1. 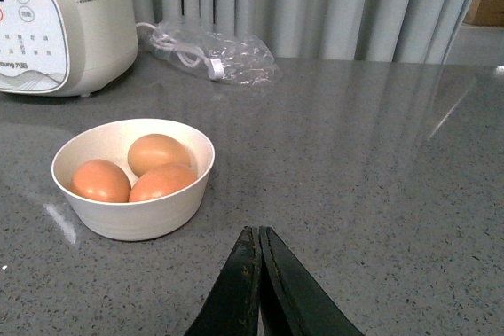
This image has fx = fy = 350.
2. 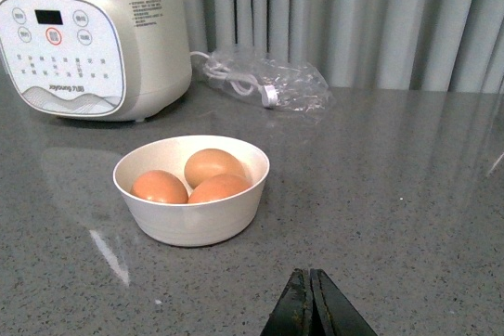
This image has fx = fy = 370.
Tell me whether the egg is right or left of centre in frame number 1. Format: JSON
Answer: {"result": "left"}
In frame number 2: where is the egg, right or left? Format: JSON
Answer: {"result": "left"}
